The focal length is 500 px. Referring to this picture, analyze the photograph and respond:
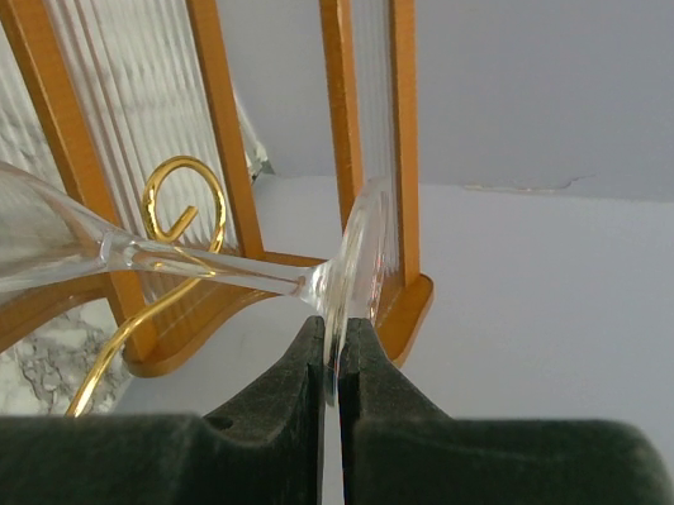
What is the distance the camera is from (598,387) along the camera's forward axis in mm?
439

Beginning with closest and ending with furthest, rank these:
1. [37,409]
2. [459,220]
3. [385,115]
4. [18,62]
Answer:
1. [18,62]
2. [385,115]
3. [37,409]
4. [459,220]

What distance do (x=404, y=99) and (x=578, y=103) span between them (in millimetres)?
281

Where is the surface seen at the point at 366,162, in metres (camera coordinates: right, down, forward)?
(0.016, -0.046, 0.258)

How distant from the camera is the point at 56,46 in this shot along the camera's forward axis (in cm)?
23.9

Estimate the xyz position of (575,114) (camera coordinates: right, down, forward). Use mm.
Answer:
(243, -141, 496)

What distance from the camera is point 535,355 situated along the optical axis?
474mm

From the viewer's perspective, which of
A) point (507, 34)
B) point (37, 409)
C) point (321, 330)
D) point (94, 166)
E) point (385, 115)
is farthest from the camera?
point (507, 34)

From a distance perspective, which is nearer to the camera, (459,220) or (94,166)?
(94,166)

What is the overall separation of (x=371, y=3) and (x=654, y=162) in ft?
1.333

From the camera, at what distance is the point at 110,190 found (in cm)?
29.5

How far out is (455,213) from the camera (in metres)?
0.605

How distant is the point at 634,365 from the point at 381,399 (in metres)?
0.456

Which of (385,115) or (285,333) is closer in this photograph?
(385,115)

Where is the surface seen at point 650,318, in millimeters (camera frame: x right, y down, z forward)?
(303, 64, 464)

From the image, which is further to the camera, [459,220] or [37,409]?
[459,220]

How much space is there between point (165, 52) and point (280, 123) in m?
0.201

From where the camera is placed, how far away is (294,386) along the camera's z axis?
8.9cm

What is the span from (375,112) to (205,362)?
15.49 inches

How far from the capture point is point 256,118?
66.3 cm

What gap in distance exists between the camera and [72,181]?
0.840 ft

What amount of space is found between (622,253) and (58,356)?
0.556 m

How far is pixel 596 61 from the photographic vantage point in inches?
17.65
